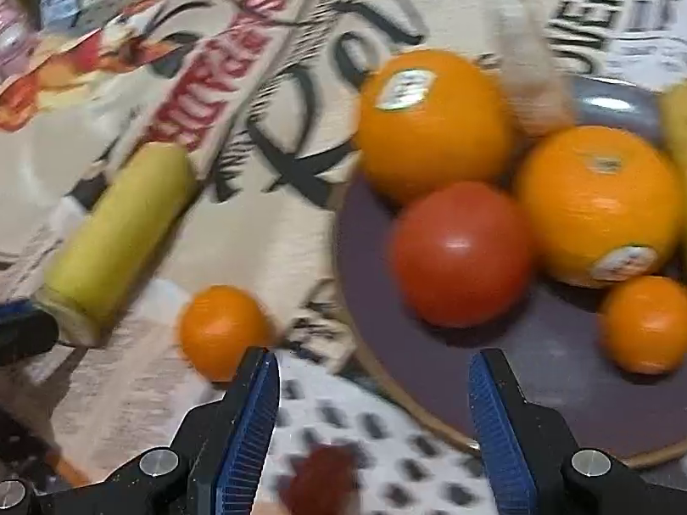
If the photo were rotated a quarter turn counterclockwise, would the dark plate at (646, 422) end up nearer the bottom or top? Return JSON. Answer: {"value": "top"}
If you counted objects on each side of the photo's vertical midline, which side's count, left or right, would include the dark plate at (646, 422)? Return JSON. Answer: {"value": "right"}
